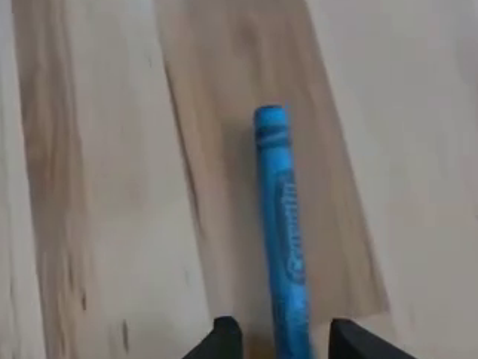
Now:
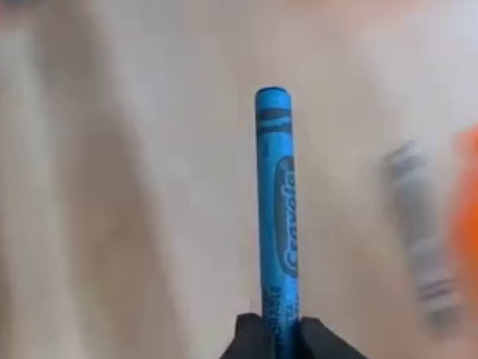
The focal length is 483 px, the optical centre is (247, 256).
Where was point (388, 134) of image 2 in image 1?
out of view
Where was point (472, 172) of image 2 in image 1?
out of view
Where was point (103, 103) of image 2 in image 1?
out of view
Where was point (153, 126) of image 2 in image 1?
out of view
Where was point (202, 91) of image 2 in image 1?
out of view
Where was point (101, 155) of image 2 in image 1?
out of view
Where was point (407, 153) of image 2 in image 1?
out of view
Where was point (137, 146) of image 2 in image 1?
out of view
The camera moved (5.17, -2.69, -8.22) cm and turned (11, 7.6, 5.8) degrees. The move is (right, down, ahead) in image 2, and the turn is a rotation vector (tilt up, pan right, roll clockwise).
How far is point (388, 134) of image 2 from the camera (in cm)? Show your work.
Same point in image 1: out of view, so can't triangulate
Depth by eye ≈ 24.7 cm
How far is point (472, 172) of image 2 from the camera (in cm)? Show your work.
Same point in image 1: out of view, so can't triangulate
Depth by eye ≈ 19.8 cm
